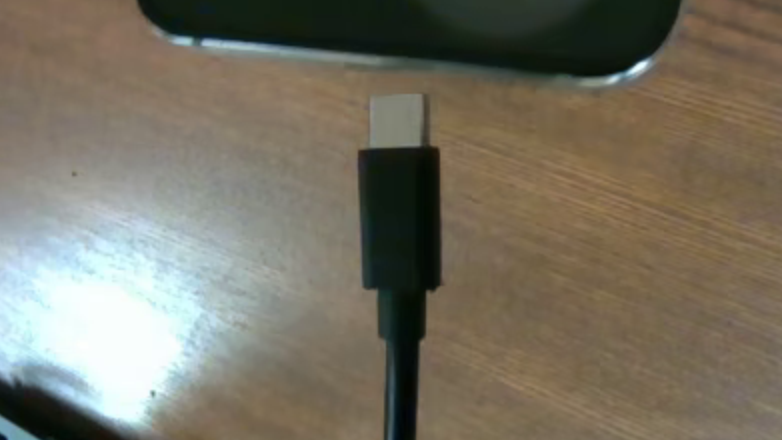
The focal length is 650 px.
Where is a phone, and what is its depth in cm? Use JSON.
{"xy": [557, 13], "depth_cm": 7.3}
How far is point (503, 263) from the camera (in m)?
0.32
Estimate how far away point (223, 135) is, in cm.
37.0
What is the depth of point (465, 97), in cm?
31.7
